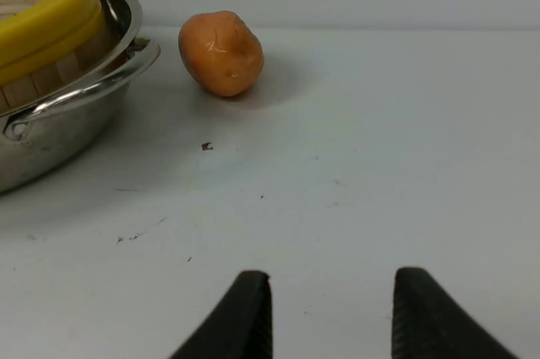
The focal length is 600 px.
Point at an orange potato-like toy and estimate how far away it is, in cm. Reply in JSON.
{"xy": [220, 45], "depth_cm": 44.4}
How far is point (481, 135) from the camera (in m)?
0.422
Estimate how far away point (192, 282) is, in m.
0.326
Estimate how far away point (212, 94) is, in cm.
48.9
